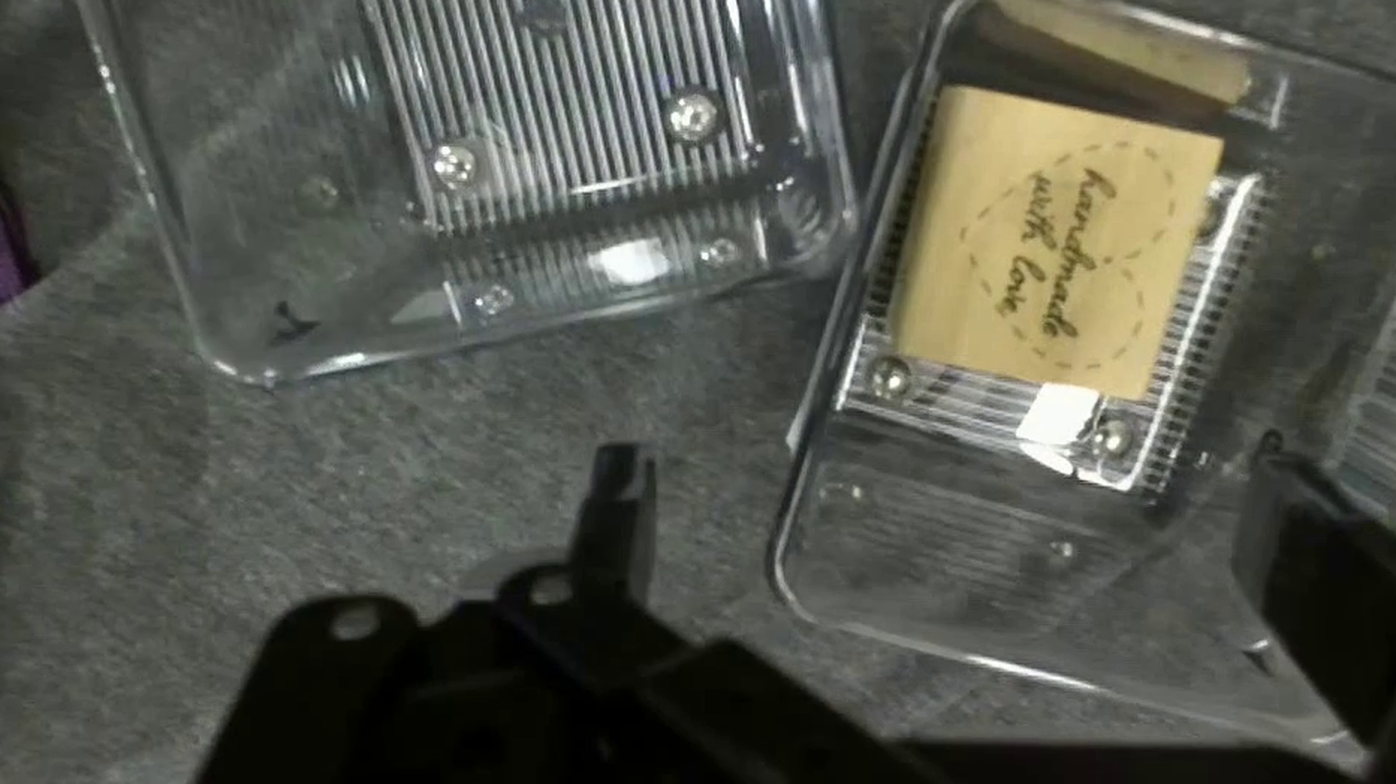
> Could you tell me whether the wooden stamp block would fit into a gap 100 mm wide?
yep
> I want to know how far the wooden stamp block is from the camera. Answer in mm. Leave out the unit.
213
